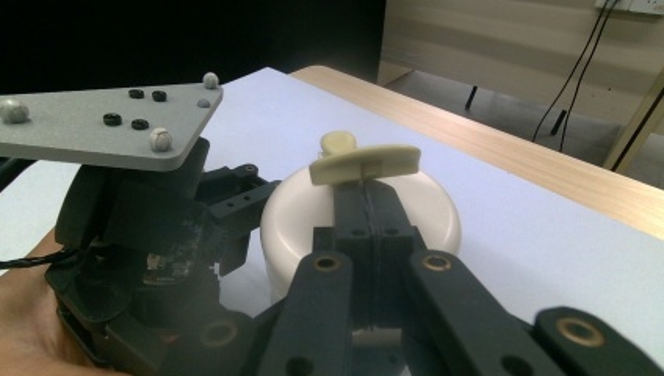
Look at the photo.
the lever at column 364, row 165 camera depth (meters): 0.101
the spot at column 580, row 68 camera depth (meters): 1.123
the spot at column 550, row 25 camera depth (meters): 1.121
the spot at column 209, row 38 camera depth (meters): 0.790
the spot at column 323, row 50 camera depth (meters): 1.103
the spot at column 638, row 96 camera depth (meters): 1.082
depth to the spot at column 108, row 336 (meters): 0.100
